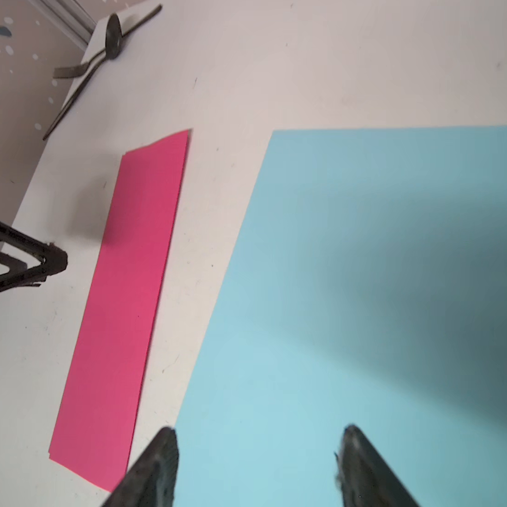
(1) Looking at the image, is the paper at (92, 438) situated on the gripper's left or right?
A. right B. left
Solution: B
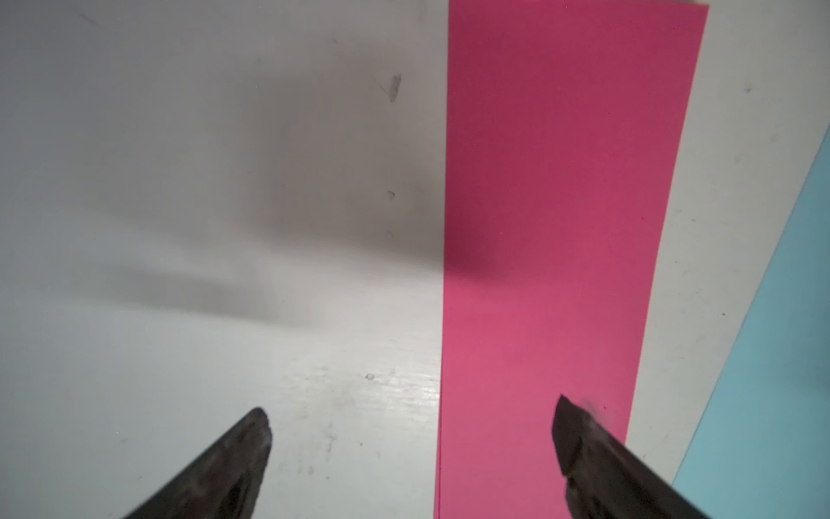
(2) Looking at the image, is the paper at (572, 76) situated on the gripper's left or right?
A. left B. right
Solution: B
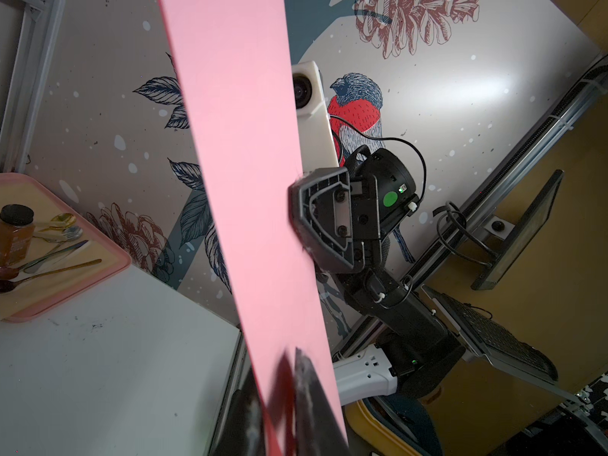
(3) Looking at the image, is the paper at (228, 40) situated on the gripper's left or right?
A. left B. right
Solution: A
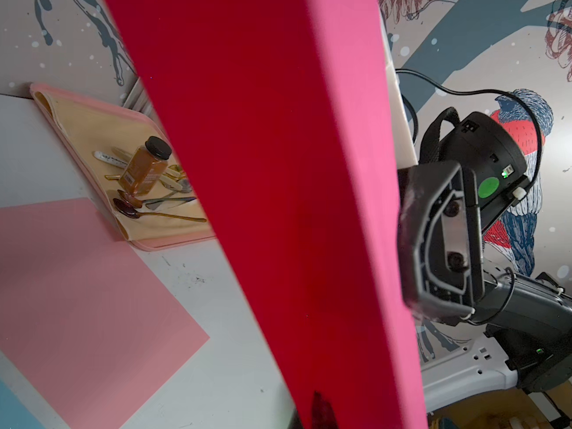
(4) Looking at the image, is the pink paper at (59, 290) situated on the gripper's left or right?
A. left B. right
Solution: A
